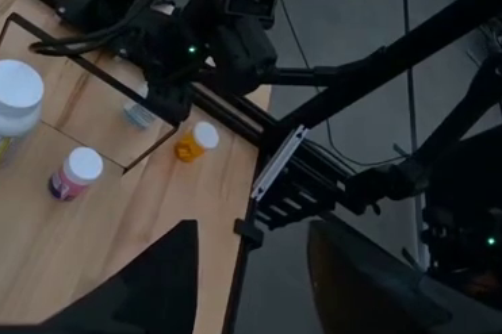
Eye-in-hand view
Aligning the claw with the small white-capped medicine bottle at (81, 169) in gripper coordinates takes 16 centimetres to the left and 11 centimetres down.
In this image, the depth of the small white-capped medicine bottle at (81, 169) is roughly 47 centimetres.
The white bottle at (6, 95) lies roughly 36 centimetres from the fingertips.
